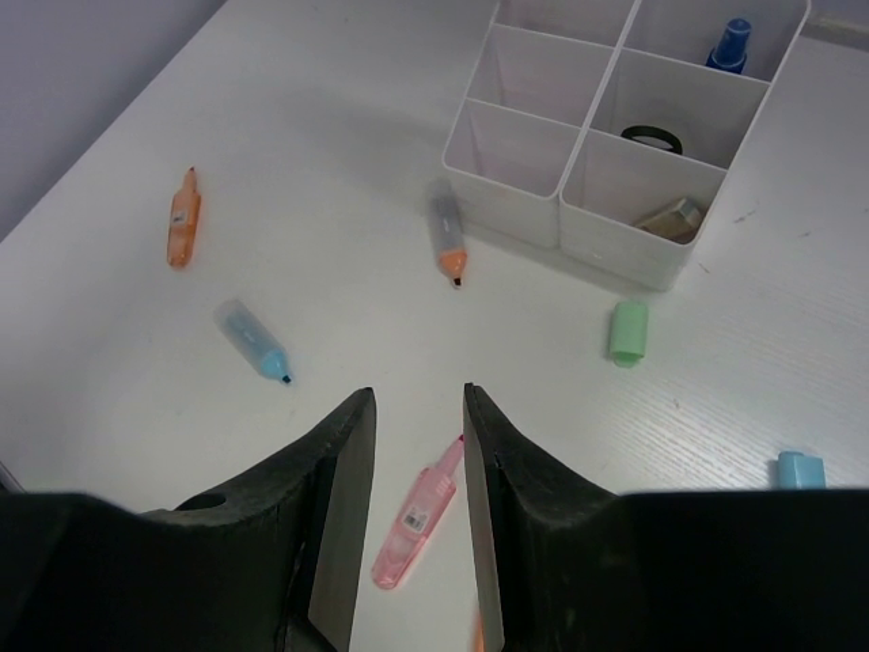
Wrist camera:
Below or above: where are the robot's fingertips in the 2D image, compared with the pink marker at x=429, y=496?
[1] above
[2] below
1
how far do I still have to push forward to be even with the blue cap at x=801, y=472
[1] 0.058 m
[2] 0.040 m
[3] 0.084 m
1
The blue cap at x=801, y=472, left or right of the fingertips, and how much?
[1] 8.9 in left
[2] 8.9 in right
2
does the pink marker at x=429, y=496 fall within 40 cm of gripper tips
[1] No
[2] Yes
2
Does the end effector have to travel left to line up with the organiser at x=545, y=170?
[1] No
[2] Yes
1
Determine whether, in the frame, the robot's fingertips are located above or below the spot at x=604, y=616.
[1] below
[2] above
2
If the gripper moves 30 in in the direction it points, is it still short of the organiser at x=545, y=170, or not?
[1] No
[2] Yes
1
